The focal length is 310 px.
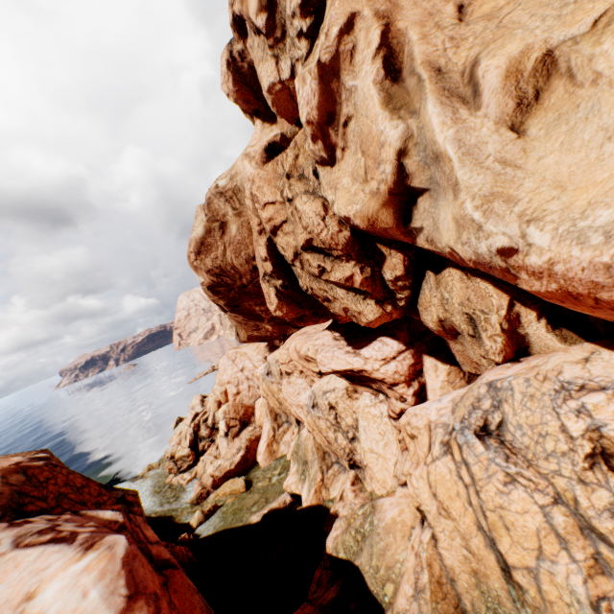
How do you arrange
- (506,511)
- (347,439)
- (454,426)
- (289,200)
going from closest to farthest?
1. (506,511)
2. (454,426)
3. (289,200)
4. (347,439)

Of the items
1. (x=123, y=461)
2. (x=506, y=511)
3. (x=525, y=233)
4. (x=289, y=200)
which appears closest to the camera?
(x=525, y=233)

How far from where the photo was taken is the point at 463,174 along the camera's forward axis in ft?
18.9

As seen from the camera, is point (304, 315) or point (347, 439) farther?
point (347, 439)

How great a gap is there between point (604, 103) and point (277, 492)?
92.3 ft

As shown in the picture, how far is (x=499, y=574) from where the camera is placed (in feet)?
23.7

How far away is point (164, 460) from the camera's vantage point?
1650 inches

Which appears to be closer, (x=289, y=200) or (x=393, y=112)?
(x=393, y=112)

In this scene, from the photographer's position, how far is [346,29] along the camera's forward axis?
26.9 feet

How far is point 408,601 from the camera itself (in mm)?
8781

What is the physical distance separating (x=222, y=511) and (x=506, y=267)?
94.5ft

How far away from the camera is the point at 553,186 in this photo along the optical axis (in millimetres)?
5027

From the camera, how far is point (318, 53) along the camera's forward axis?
337 inches

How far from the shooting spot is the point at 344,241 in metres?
10.5

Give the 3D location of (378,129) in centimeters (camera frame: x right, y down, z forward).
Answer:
(183, -455, 786)

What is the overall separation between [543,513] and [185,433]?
4299cm

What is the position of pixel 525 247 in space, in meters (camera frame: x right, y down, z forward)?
(3.53, -0.97, 4.96)

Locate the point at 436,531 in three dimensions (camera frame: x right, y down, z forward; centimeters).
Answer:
(384, 662, 908)

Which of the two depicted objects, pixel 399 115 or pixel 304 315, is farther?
pixel 304 315

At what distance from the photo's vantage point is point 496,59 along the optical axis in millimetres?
6043

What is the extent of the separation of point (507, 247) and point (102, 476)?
58684 mm

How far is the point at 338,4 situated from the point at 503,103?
565cm

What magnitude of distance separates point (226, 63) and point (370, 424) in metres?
23.7
